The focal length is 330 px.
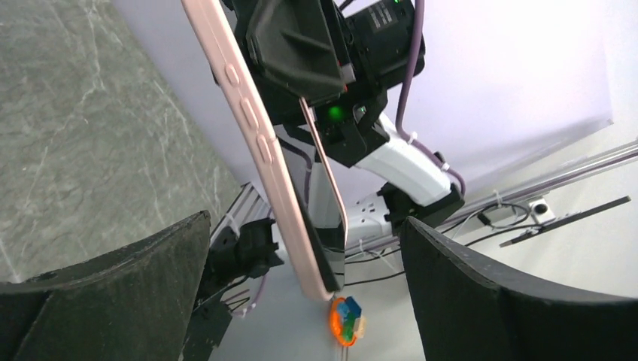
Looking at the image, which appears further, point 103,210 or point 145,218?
point 145,218

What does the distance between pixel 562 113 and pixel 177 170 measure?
0.88 metres

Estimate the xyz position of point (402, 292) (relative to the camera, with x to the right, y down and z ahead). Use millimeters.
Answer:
(309, 402, 1181)

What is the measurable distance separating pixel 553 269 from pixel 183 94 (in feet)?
4.15

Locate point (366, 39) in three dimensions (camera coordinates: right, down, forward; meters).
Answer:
(0.038, -0.115, 0.260)

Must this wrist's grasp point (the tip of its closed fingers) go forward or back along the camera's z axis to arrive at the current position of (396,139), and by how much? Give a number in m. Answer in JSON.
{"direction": "forward", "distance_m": 0.230}

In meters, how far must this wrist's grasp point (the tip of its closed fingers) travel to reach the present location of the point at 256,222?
0.44

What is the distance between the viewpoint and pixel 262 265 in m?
0.54

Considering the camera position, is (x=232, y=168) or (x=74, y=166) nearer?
(x=74, y=166)

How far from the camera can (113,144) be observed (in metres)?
0.52

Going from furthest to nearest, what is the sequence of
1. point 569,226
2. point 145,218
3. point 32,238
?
point 569,226 > point 145,218 > point 32,238

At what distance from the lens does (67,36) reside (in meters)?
0.53

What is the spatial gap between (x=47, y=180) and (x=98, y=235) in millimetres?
91

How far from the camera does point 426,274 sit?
114 millimetres

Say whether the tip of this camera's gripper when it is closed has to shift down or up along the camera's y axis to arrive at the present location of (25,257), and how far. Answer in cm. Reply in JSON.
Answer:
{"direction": "down", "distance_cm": 6.5}

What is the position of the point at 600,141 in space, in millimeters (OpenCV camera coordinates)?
(707, -102, 803)

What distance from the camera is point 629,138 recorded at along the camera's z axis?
801 mm

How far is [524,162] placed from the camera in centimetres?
82.0

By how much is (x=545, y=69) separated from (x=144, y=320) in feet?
2.91

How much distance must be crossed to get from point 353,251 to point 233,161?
1.292 feet

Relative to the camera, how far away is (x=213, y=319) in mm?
551

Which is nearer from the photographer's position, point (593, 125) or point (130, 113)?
point (130, 113)

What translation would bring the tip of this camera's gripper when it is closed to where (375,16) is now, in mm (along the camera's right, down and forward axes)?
(51, -150, 108)

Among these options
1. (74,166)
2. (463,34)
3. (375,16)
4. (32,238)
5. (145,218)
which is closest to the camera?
(375,16)

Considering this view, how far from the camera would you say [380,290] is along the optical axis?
46.50 inches

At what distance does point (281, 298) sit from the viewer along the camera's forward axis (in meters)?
0.77

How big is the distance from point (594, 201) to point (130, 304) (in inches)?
46.95
